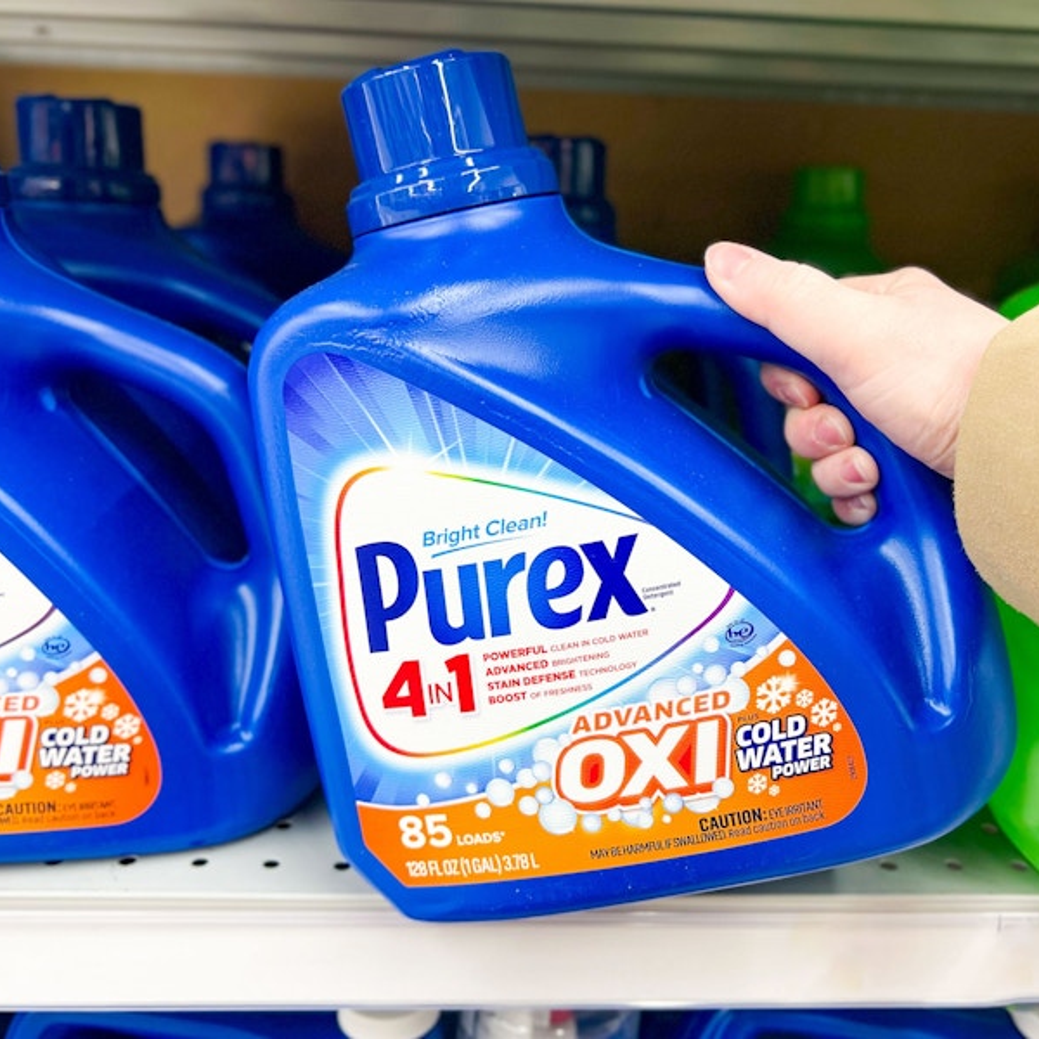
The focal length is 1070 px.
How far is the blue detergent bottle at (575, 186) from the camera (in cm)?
66.2
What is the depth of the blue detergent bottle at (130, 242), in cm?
64.2
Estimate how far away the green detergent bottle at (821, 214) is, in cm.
76.2
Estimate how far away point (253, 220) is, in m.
0.765
